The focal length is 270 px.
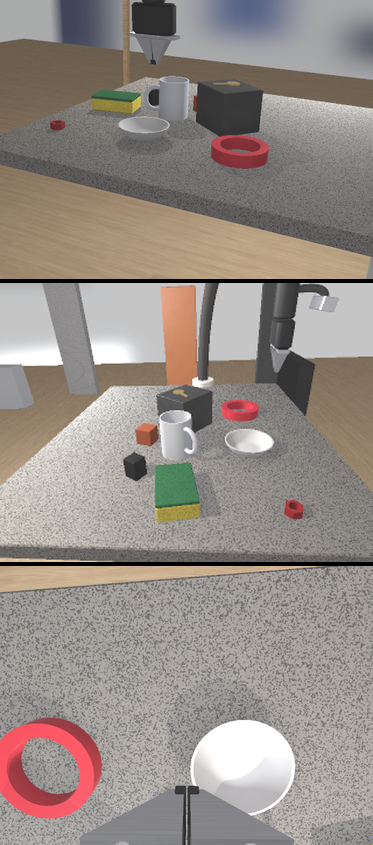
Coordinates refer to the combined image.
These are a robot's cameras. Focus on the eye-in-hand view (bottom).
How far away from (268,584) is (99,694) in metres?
0.202

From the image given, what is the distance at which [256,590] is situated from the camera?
0.258m

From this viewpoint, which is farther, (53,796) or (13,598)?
(53,796)

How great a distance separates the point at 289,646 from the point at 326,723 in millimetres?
90

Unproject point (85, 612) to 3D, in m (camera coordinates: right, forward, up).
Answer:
(-0.100, 0.266, 0.093)

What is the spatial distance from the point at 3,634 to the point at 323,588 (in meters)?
0.320

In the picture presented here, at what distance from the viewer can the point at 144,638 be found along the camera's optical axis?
10.60 inches

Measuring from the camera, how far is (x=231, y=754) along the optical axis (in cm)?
28.8

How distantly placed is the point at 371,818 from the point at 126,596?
0.360 meters

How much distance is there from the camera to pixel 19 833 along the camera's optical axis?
319mm

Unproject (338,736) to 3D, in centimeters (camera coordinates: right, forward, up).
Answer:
(16.2, 28.5, -3.3)

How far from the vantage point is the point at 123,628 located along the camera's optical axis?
10.55 inches

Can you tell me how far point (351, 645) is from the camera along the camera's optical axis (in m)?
0.266

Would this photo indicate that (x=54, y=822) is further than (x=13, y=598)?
Yes

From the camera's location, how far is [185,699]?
0.281 meters

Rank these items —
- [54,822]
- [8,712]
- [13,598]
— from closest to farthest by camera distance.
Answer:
[13,598]
[8,712]
[54,822]

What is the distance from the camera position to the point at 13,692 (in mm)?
284
